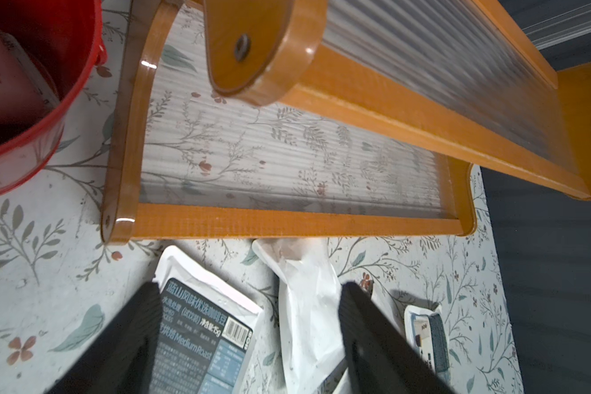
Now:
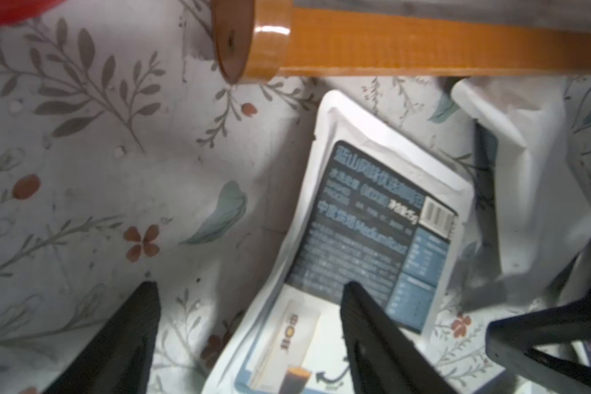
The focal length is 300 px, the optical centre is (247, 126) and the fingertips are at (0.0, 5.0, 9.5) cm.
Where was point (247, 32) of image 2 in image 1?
[112, 221]
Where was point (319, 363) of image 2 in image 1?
out of view
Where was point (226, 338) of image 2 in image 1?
out of view
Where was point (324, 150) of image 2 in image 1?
[161, 284]
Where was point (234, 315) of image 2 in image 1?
out of view
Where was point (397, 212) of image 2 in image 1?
[206, 327]
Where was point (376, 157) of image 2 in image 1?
[195, 289]
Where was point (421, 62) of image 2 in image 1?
[220, 233]
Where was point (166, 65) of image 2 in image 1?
[67, 227]
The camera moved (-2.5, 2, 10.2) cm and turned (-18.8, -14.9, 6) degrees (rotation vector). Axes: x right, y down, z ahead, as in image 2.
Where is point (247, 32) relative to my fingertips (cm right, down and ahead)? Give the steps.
Same point in image 1: (112, 221)
Lens distortion: small, but non-square pixels can throw off triangulation
Depth by eye ≈ 7.8 cm
Right of the camera ≈ 0.0 cm
Down from the camera ≈ -2.3 cm
Offset = (right, down, depth) - fingertips = (0.0, -2.3, 7.8) - (0.0, 5.0, 9.5) = (0.0, -7.3, -1.7) cm
Between the fingers? no
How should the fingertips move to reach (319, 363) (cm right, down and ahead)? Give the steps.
Same point in image 1: out of view, so can't triangulate
Depth by eye ≈ 11.9 cm
Right of the camera ≈ 2.9 cm
Down from the camera ≈ 8.8 cm
Offset = (right, down, depth) - fingertips = (2.9, 8.8, 11.9) - (0.0, 5.0, 9.5) = (2.9, 3.8, 2.4) cm
Between the fingers? no
